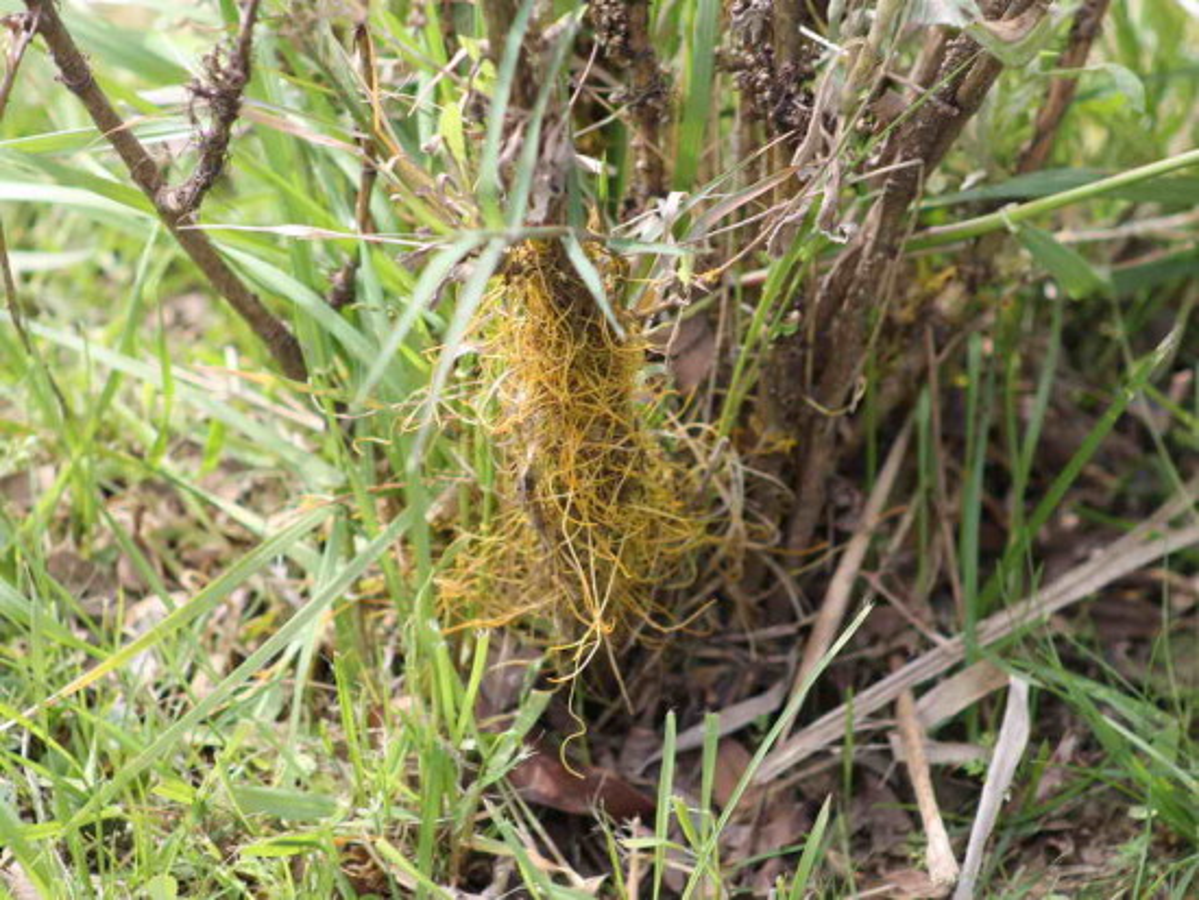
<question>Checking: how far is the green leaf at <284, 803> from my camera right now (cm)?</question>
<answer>68.4</answer>
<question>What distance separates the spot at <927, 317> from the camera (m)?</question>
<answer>0.803</answer>
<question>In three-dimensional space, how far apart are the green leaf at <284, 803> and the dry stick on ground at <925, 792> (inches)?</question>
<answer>9.4</answer>
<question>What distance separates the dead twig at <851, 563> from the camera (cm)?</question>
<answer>78.9</answer>
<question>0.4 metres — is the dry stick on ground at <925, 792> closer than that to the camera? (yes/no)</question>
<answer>no</answer>
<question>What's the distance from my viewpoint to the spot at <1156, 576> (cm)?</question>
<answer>84.1</answer>
